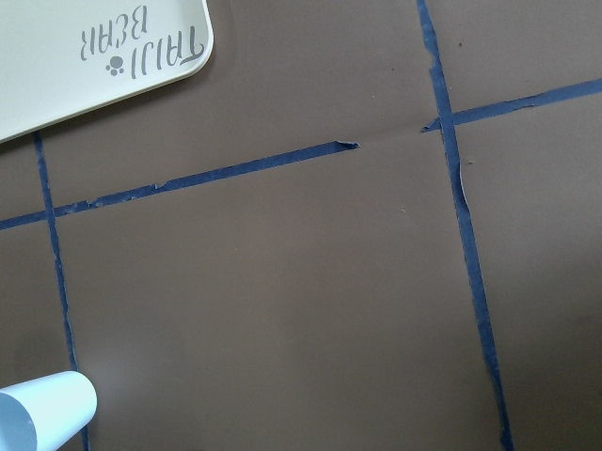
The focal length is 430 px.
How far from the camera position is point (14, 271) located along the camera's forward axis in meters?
0.46

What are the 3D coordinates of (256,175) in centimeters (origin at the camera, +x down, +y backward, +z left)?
(-4.4, -39.3, 4.1)

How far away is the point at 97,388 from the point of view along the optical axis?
1.437ft

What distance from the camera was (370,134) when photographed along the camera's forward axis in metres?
0.37

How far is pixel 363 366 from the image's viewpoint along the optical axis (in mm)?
371

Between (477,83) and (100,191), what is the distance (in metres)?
0.36

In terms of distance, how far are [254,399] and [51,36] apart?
0.42 m

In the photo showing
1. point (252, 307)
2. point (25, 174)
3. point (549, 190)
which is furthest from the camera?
point (25, 174)

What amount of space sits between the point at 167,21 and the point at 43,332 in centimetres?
34.0

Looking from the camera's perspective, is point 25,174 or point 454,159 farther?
point 25,174

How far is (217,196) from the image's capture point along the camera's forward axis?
403mm

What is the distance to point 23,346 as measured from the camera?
1.513ft

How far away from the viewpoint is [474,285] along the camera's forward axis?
34.8 cm

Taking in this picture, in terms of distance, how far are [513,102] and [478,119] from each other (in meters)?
0.03

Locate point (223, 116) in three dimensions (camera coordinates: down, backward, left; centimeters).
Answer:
(-9.9, -40.0, 7.2)

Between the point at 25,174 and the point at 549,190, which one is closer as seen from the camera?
the point at 549,190

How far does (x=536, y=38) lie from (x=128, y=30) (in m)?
0.36

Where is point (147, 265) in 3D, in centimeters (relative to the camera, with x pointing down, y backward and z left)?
(4.0, -42.2, 15.0)

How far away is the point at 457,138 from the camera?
349 millimetres

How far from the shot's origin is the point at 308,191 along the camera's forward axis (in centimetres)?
38.1

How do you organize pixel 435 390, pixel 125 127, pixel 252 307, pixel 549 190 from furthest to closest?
pixel 125 127 > pixel 252 307 > pixel 435 390 > pixel 549 190

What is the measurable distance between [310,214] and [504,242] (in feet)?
0.52

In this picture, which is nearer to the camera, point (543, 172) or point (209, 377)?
point (543, 172)
